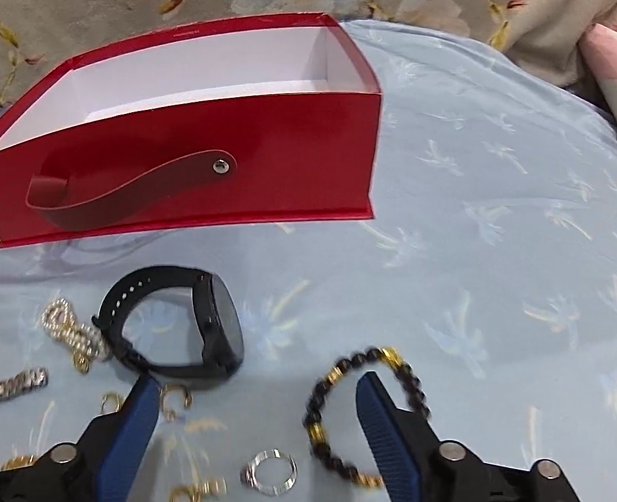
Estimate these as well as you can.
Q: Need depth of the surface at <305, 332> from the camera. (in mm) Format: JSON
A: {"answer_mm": 188}
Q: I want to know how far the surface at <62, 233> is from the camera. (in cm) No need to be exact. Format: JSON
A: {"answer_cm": 24}
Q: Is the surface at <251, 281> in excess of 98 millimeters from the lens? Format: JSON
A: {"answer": true}
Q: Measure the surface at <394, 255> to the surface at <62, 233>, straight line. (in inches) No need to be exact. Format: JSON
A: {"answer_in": 10}
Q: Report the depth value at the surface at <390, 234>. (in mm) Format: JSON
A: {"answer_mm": 239}
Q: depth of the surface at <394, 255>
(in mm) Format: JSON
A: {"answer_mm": 226}
